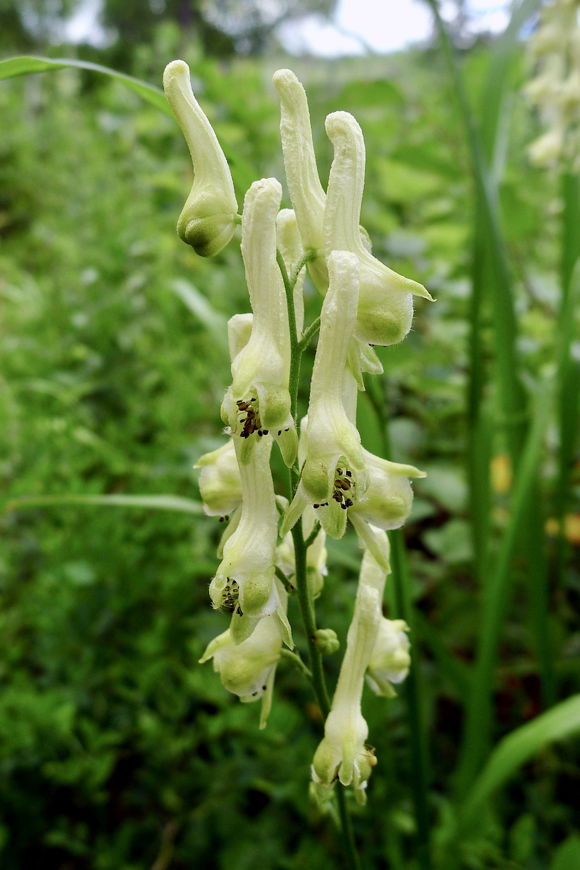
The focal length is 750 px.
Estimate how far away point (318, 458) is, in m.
0.059
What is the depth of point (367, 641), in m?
0.074
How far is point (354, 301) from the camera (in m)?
0.059
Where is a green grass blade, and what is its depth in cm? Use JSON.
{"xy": [499, 603], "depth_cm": 11.9}
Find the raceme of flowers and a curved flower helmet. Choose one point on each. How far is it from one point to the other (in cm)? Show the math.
Raceme of flowers: at (326, 425), depth ≈ 6.0 cm
Curved flower helmet: at (266, 335), depth ≈ 6.1 cm
Difference across the image ≈ 0.9 cm
Depth difference = 6.1 − 6.0 = 0.1 cm
Total distance = √(difference across the image² + depth difference²) = √(0.9² + 0.1²) = 0.9 cm
